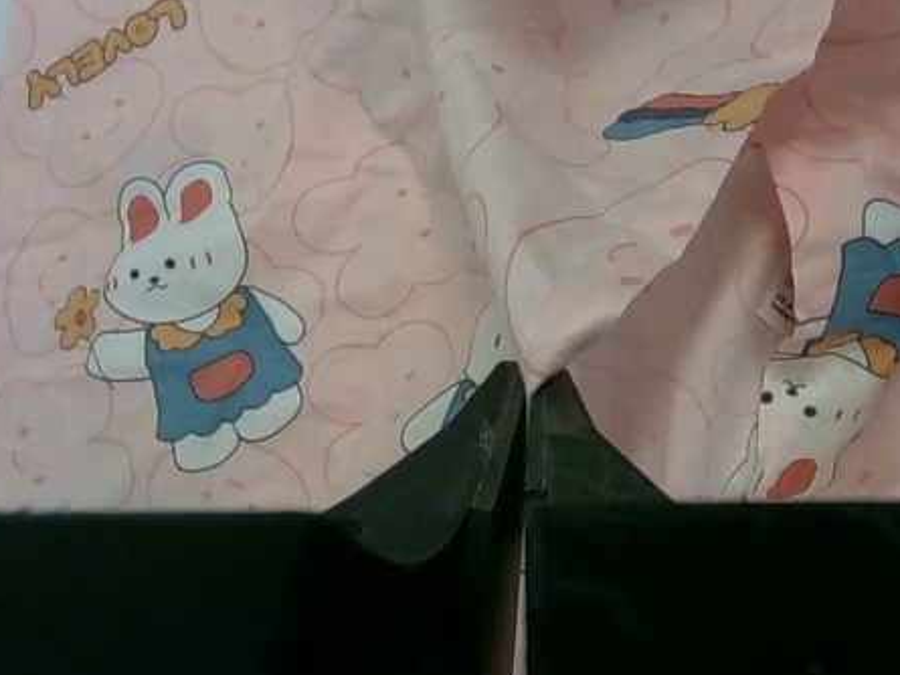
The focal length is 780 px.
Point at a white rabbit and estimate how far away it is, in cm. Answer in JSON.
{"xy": [213, 340], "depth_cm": 31.5}
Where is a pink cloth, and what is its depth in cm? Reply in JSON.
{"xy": [820, 255], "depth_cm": 22.1}
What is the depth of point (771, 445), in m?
0.222
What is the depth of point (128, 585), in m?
0.029
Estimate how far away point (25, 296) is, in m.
0.335
